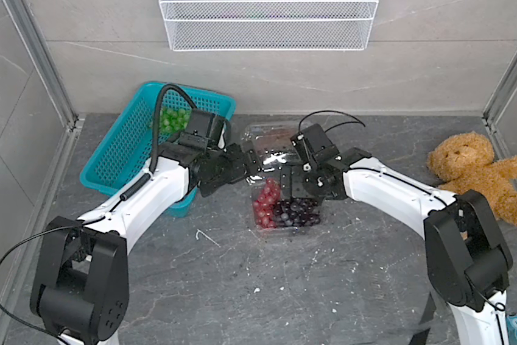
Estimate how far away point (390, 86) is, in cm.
119.2
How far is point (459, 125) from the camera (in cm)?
122.1
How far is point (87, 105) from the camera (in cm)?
123.2
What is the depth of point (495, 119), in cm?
126.3
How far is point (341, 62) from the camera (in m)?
1.128
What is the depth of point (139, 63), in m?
1.131
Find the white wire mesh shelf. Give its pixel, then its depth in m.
(203, 16), 0.955 m
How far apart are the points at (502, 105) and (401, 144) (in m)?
0.312
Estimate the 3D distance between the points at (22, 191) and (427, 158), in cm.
98.6
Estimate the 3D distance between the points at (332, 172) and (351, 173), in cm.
3.8
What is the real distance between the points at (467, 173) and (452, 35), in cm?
33.7
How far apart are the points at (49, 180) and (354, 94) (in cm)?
84.1
